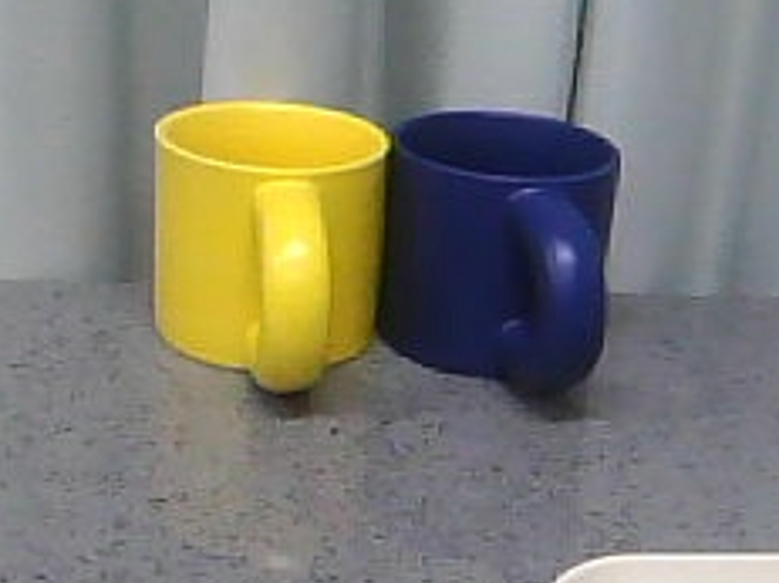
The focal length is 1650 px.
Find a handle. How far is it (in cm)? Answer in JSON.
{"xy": [551, 345], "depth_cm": 58.0}
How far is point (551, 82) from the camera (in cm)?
67.7
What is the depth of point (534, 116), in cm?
67.2
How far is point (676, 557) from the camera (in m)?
0.494
